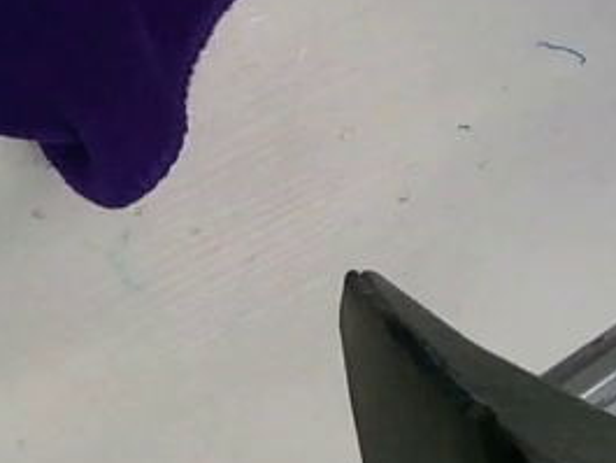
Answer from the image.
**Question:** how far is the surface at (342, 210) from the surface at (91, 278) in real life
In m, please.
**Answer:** 0.086 m

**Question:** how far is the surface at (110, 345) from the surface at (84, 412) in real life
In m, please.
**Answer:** 0.024 m

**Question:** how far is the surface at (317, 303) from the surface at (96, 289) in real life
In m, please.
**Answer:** 0.080 m

